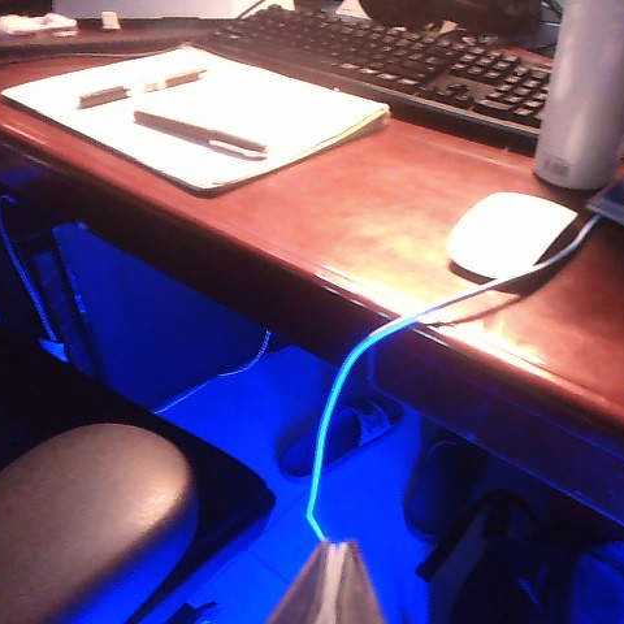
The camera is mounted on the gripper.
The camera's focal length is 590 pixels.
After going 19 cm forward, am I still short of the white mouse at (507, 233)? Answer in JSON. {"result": true}
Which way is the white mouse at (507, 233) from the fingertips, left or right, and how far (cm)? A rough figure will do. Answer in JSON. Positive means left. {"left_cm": -8}
